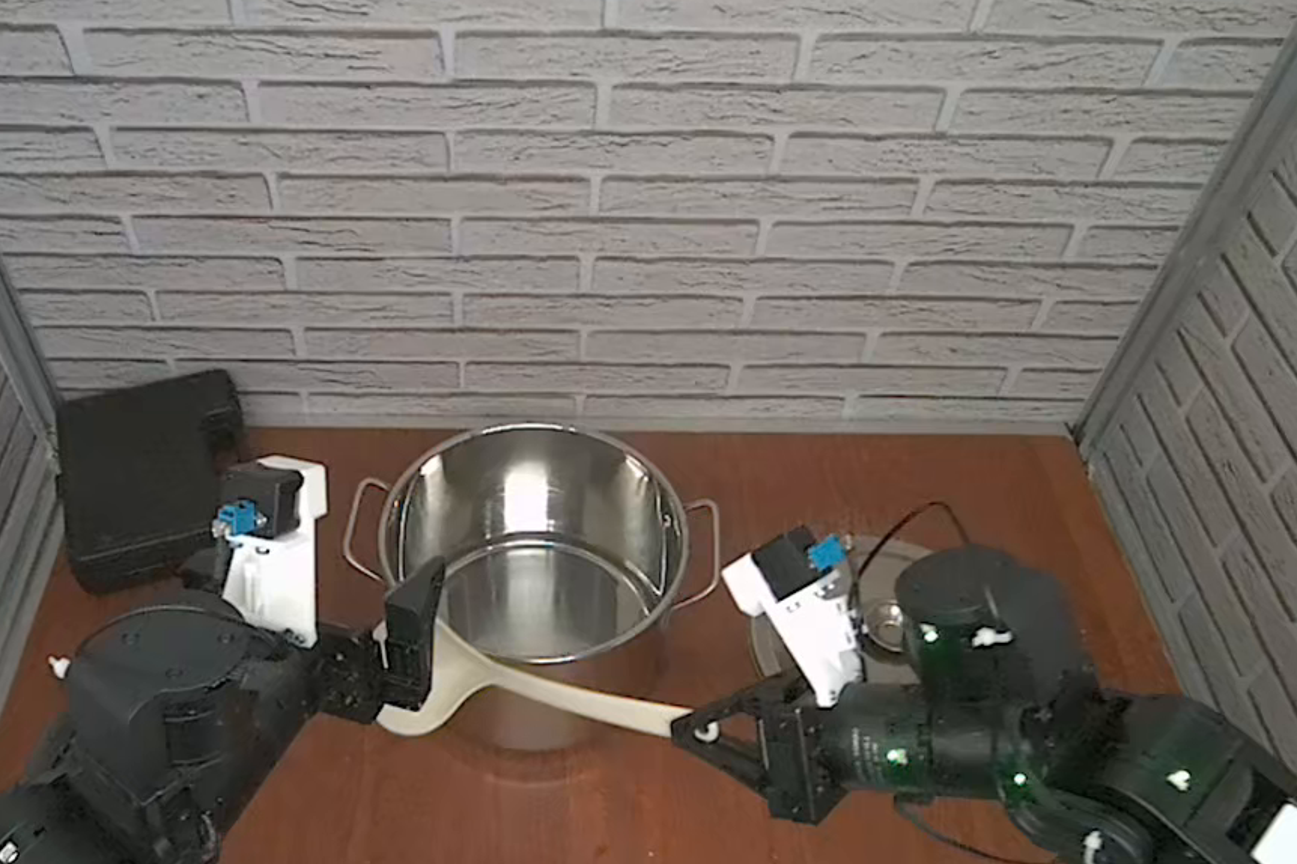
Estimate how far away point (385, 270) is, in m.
1.122
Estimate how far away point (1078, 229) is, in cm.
108.3
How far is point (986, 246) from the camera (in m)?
1.091
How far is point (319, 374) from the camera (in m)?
1.226
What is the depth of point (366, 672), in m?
0.556
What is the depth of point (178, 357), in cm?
120.4
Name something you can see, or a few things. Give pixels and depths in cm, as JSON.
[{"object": "black plastic tool case", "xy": [131, 446], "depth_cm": 113.4}]
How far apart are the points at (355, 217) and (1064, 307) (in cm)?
74.2
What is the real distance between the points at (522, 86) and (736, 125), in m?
0.199
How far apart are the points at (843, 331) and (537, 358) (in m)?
0.333
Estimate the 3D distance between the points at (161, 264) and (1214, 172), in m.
1.017
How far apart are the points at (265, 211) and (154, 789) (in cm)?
73.9
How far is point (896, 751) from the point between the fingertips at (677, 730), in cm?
14.1
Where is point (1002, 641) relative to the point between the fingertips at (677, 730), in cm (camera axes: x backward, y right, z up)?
17.3, 11.7, 7.0
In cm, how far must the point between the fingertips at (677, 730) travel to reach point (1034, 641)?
23.2
